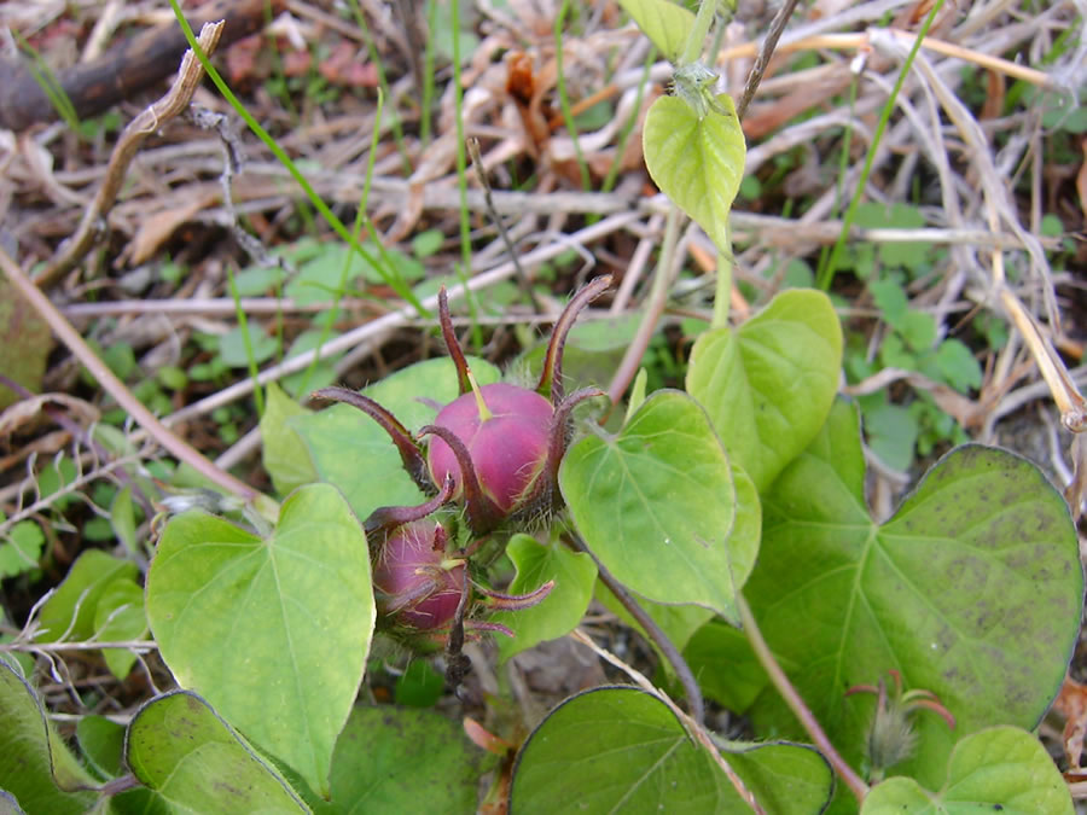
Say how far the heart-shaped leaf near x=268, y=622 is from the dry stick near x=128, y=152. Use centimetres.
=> roughly 7.4 centimetres
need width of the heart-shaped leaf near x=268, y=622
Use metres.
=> roughly 0.026 metres
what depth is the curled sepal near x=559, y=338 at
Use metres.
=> roughly 0.120 metres
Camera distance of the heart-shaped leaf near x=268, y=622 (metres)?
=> roughly 0.115 metres
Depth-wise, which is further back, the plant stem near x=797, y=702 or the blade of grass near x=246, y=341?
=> the blade of grass
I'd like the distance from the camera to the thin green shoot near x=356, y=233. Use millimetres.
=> roughly 157 millimetres
